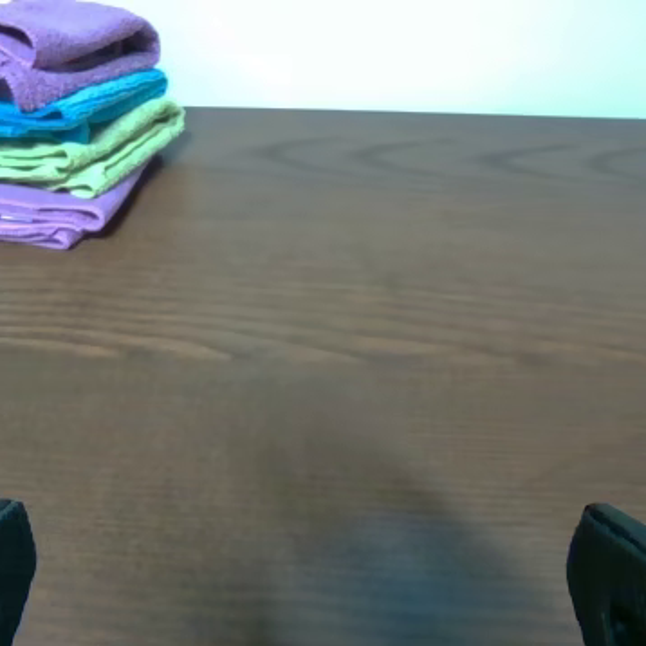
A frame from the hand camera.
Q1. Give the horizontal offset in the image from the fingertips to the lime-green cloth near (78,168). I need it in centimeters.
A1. Left by 14.9 centimeters

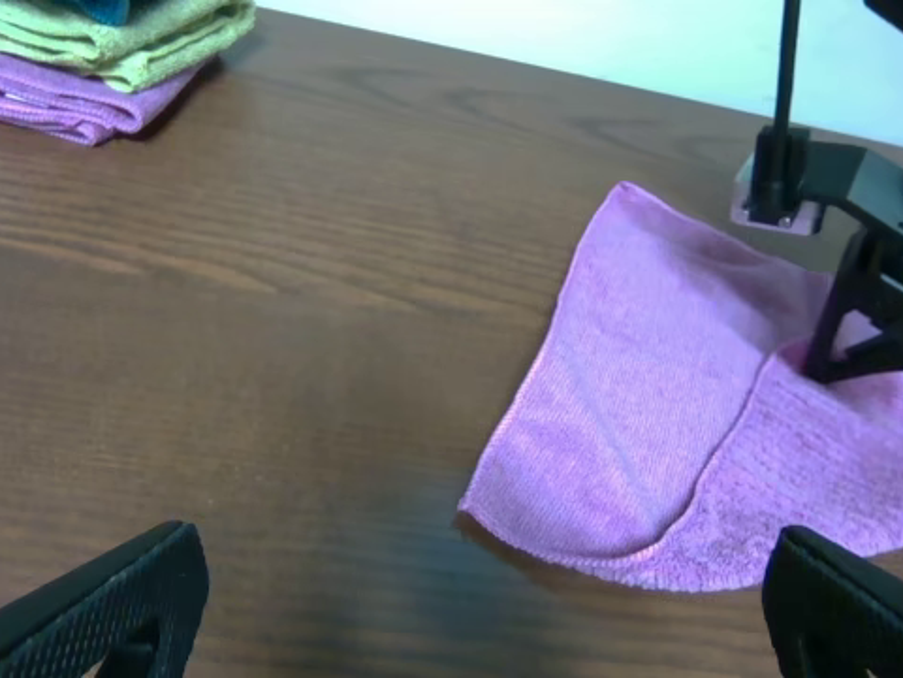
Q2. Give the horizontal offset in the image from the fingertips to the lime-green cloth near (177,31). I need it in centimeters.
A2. Left by 19.4 centimeters

